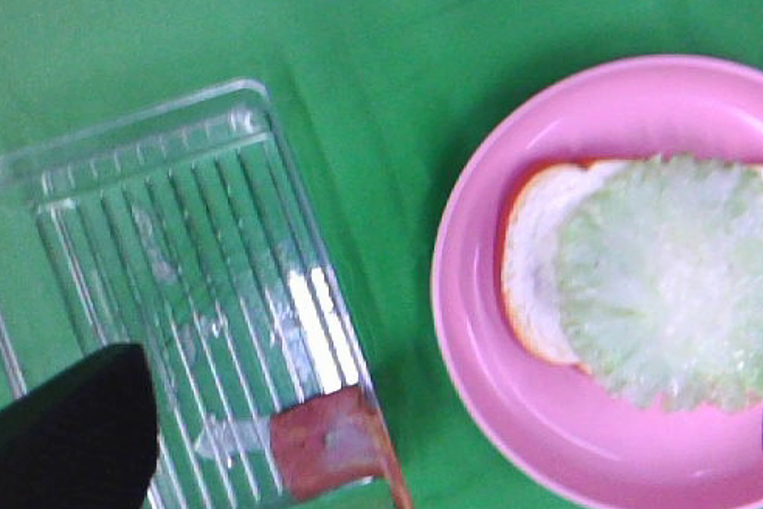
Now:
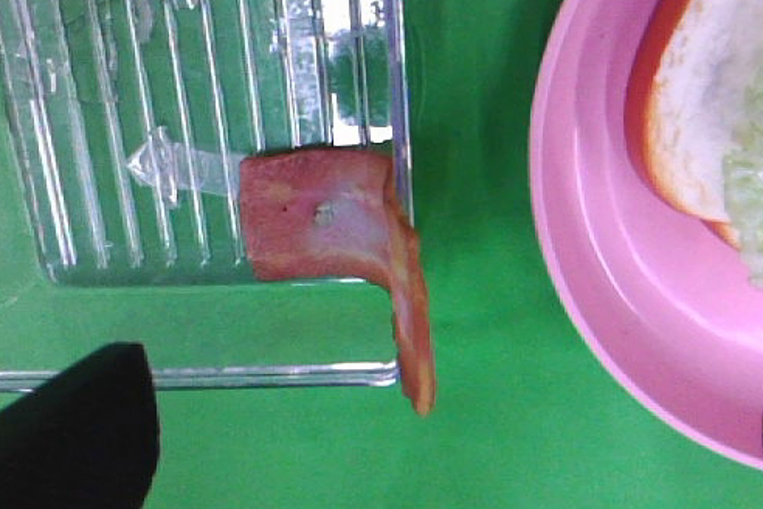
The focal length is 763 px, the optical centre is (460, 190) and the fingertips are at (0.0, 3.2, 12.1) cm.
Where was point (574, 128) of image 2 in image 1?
[468, 332]
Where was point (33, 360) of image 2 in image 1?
out of view
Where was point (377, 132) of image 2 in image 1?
[350, 376]
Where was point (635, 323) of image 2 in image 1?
[557, 450]
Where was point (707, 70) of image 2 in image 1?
[530, 276]
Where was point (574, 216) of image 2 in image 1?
[489, 389]
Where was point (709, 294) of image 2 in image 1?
[598, 414]
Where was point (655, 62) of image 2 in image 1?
[500, 281]
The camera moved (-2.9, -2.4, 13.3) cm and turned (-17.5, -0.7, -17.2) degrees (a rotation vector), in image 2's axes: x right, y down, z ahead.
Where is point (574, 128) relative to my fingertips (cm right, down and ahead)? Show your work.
Same point in image 1: (468, 332)
Lens distortion: small
Corrected for the turn = (468, 332) rotated by (17.5, 0.7, 17.2) degrees = (470, 98)
Disparity in x = 470 − 574 = -104 px
Pixels from centre = 470 − 460 = 10 px
Depth = (focal length × move right − pixels from centre × move ahead) / disparity = (763 × (-2.9) − 10 × 13.3) / (-104) = (-2212.7 − 133) / (-104) = -2345.7 / (-104) = 22.6 cm
Right of the camera = (x − centre x) × depth / focal length = (574 − 460) × 22.6 / 763 = 3.4 cm
Down from the camera = (y − centre y) × depth / focal length = (128 − 190) × 22.6 / 763 = -1.8 cm
Offset = (right, down, depth) − fingertips = (3.4, -1.8, 22.6) − (0.0, 3.2, 12.1) = (3.4, -5.0, 10.5) cm
Is that point where the fingertips would close? no
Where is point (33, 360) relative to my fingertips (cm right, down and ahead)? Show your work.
Same point in image 1: out of view, so can't triangulate
Estimated depth ≈ 26.3 cm
Right of the camera ≈ -14.5 cm
Down from the camera ≈ 5.8 cm
Offset = (right, down, depth) − fingertips = (-14.5, 5.8, 26.3) − (0.0, 3.2, 12.1) = (-14.5, 2.6, 14.2) cm
Is that point where the fingertips would close? no
